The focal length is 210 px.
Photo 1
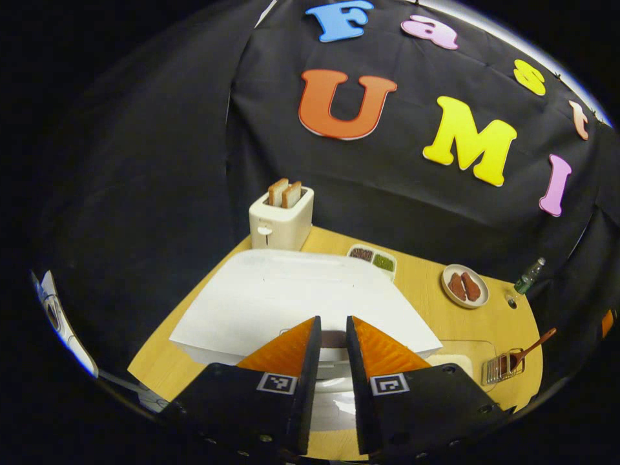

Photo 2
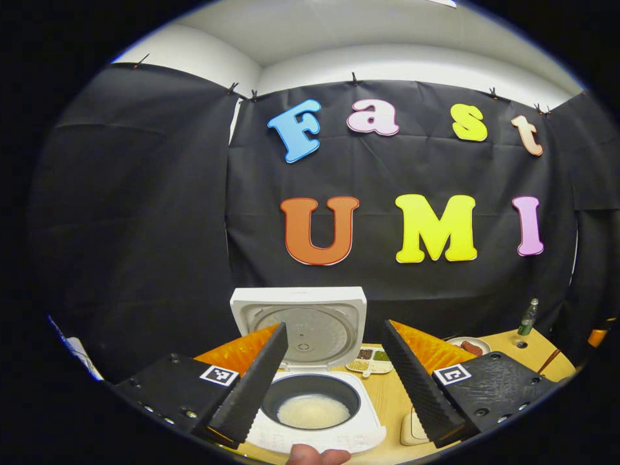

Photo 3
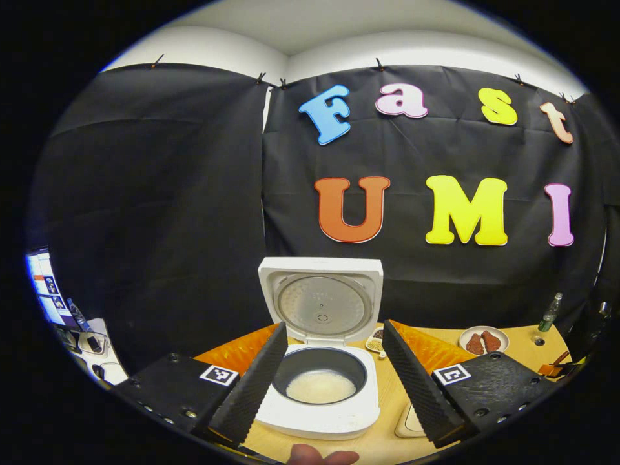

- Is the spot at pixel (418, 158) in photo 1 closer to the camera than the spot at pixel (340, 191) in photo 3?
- Yes.
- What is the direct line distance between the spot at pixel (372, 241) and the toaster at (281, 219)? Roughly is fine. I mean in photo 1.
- 41 cm.
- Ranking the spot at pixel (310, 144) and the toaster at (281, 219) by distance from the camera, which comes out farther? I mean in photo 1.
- The spot at pixel (310, 144).
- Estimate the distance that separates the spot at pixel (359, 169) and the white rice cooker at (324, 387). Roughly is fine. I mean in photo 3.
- 82 cm.
